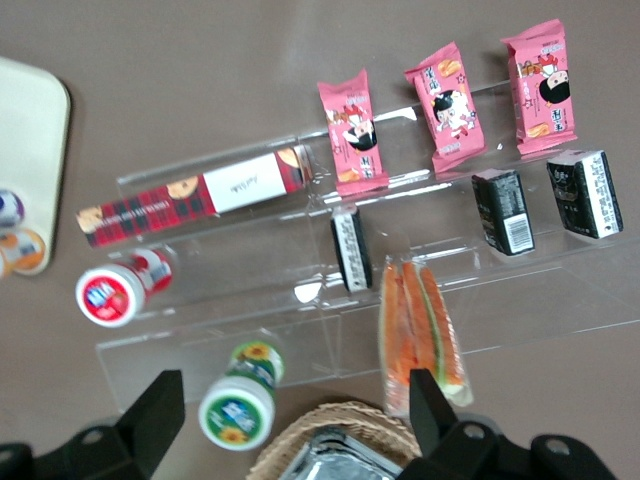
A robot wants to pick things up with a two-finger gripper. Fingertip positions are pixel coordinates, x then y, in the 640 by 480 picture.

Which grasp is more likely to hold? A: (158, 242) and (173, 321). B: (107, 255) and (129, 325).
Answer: B

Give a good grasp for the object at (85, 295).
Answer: [[106, 251], [140, 327]]

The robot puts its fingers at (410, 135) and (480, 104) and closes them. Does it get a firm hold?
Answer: Yes

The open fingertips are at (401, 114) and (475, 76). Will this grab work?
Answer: Yes

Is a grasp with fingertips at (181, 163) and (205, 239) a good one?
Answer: Yes

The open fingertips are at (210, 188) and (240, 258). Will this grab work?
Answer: No

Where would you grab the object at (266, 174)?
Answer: [[191, 171], [208, 227]]

